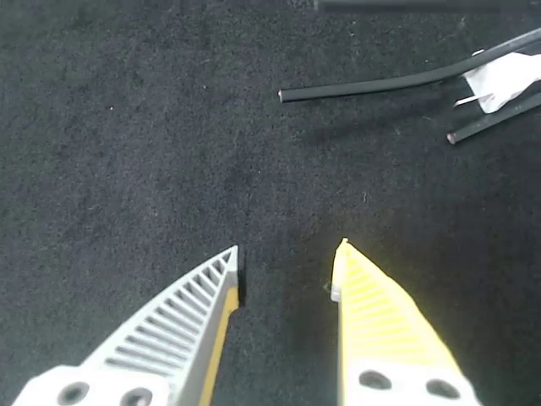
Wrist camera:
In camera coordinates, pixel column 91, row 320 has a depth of 6.3 inches.
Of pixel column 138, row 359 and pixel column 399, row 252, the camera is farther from pixel column 399, row 252.
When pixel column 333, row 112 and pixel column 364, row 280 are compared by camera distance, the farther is pixel column 333, row 112.
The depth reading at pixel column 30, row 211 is 6.8 inches.
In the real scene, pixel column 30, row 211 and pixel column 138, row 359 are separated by 4.9 inches, point to point.
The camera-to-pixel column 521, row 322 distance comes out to 5.6 inches.
